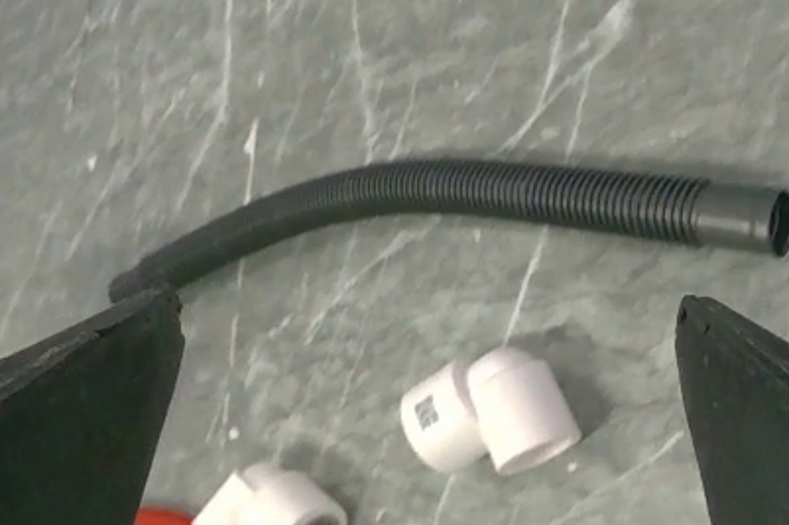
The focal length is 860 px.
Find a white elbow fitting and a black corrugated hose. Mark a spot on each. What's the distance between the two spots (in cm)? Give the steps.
White elbow fitting: at (485, 409), depth ≈ 31.3 cm
Black corrugated hose: at (681, 209), depth ≈ 30.0 cm
Difference in the image plane ≈ 10.1 cm
Depth difference = 31.3 - 30.0 = 1.3 cm
Straight-line distance = sqrt(difference in the image plane^2 + depth difference^2) = sqrt(10.1^2 + 1.3^2) = 10.2 cm
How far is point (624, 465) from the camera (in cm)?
31.1
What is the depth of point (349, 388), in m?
0.402
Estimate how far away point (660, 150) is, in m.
0.331
